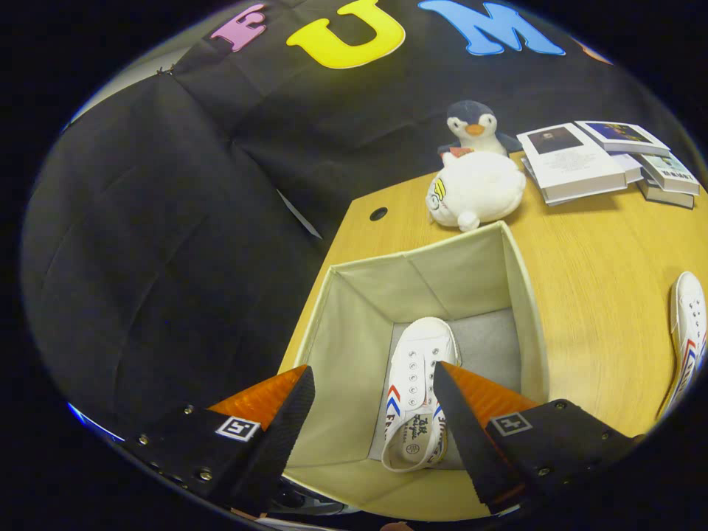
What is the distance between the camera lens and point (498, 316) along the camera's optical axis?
26.7cm

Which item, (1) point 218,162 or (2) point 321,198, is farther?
(2) point 321,198

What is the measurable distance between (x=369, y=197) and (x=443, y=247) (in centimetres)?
63.7

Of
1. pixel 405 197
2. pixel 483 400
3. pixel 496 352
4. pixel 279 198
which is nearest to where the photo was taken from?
pixel 483 400

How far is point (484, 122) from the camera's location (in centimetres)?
33.2

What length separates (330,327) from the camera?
0.242 m

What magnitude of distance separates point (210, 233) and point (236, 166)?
0.306 metres

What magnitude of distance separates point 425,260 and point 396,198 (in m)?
0.505

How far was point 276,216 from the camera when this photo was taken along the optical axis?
2.916ft

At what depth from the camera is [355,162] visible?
0.746m

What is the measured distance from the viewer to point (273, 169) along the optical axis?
848 millimetres

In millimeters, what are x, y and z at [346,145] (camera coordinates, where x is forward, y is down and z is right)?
(698, -446, -32)

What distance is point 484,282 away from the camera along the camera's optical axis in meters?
0.231

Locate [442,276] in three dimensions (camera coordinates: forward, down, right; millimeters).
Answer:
(237, 12, 91)

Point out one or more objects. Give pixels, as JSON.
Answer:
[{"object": "desk", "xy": [602, 296]}, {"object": "box", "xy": [527, 296]}]

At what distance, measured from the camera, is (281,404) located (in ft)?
0.311

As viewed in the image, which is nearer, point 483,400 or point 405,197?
point 483,400

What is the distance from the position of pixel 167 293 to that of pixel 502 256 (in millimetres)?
834
